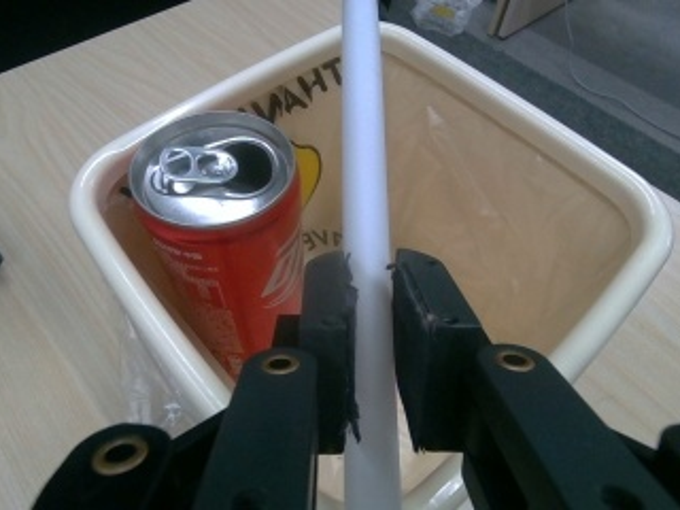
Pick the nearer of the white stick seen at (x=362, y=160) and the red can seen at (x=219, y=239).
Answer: Going with the white stick.
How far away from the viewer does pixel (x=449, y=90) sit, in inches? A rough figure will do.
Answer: Roughly 8 inches.
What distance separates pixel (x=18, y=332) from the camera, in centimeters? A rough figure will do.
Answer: Maybe 27 centimeters.
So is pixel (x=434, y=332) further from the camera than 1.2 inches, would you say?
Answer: yes
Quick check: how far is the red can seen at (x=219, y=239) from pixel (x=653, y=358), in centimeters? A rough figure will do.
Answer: They're about 28 centimeters apart.
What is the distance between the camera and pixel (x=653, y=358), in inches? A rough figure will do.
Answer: Roughly 11 inches from the viewpoint.
